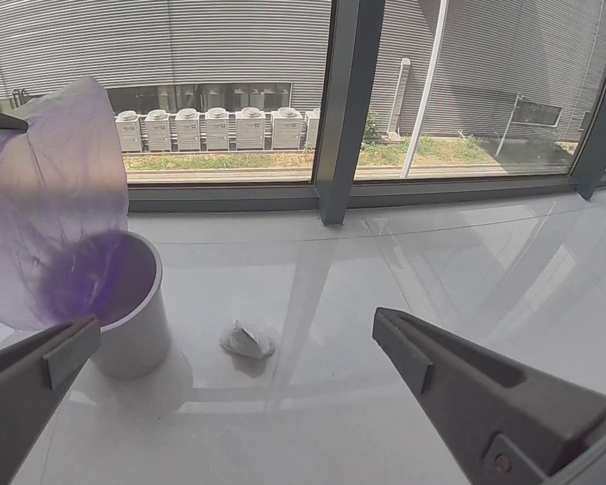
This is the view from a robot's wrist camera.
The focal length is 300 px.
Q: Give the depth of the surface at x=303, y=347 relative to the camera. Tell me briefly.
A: About 655 mm from the camera.
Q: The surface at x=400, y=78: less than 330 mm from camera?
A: no
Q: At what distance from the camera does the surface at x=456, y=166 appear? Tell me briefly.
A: Close to 1103 mm.
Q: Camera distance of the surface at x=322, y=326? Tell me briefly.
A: Its depth is about 699 mm.
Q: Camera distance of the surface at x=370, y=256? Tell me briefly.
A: I'd estimate 878 mm.
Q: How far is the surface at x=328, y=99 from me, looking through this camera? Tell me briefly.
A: Roughly 788 mm from the viewpoint.
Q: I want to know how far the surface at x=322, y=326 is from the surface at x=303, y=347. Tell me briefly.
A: That's roughly 70 mm.
